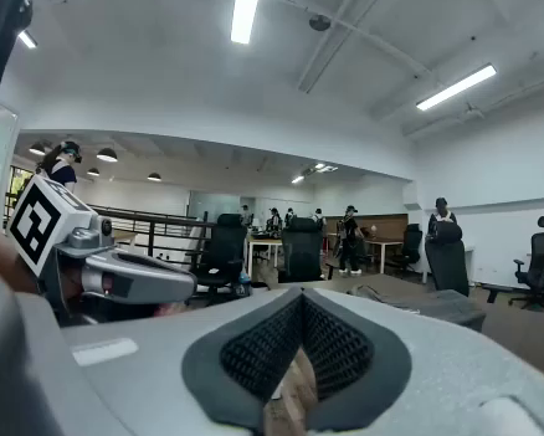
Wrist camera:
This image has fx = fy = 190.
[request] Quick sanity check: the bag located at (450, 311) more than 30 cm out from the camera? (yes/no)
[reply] Yes.
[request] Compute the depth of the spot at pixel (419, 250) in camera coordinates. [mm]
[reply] Around 3050 mm.
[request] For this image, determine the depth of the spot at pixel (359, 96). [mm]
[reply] Around 2650 mm.
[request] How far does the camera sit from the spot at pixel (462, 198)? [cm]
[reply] Around 227.6 cm.
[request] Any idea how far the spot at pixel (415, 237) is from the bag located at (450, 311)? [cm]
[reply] Around 357.0 cm.
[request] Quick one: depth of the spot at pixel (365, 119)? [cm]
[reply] Around 297.8 cm.
